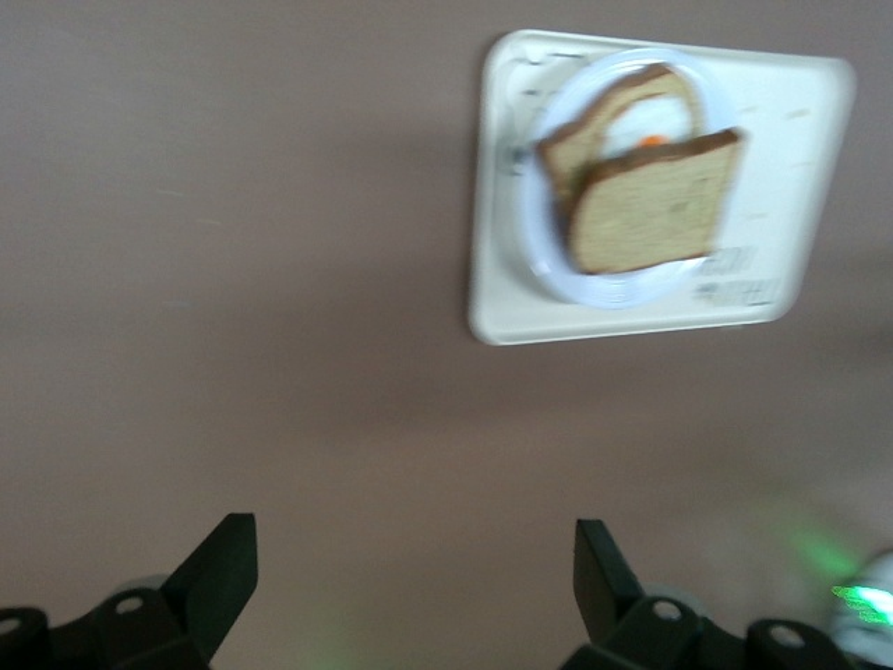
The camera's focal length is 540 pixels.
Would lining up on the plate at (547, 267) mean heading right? Yes
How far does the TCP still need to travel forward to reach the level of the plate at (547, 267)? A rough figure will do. ~33 cm
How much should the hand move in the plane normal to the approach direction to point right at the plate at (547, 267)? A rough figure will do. 10 cm to the right, 10 cm up
